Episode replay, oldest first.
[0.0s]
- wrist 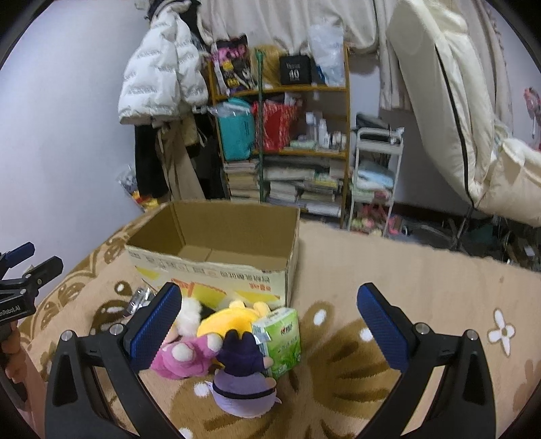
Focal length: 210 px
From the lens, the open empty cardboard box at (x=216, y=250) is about 0.413 m away.
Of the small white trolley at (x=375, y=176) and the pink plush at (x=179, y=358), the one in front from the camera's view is the pink plush.
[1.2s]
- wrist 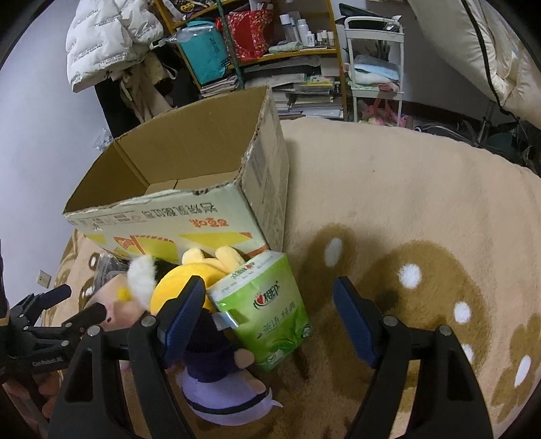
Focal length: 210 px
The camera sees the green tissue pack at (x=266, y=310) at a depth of 0.114 m.
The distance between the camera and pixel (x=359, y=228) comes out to 0.187 m.
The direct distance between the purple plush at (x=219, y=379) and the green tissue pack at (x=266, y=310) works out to 0.056 m.
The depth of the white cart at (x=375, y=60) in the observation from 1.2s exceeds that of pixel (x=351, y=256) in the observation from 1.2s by 0.371 m.
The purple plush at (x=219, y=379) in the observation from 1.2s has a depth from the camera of 0.101 m.
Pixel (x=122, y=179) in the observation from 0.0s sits 1.028 m from the camera.
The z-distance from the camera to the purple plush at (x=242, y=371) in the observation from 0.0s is 0.170 m.
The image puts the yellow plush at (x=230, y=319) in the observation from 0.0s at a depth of 0.219 m.
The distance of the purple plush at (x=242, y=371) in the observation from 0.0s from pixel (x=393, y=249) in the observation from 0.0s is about 0.364 m.
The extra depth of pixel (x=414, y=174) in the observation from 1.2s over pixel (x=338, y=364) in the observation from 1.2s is 0.072 m.
